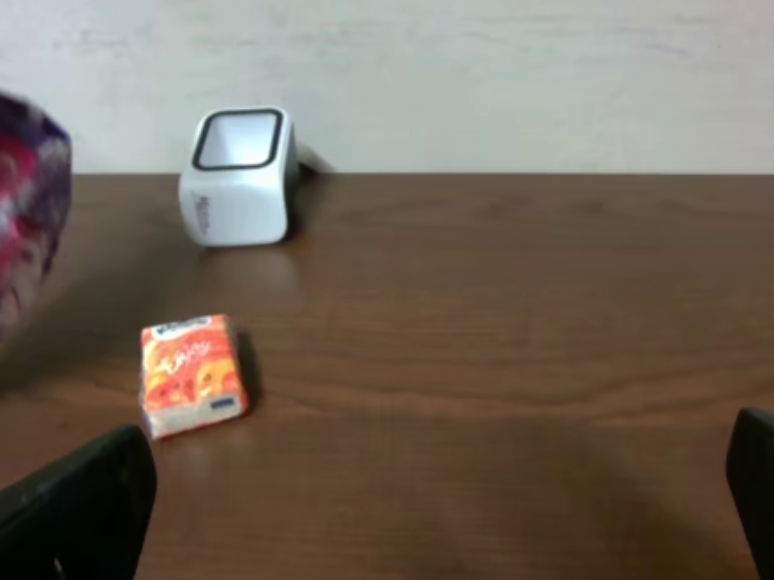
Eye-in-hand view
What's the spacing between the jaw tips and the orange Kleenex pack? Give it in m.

0.251

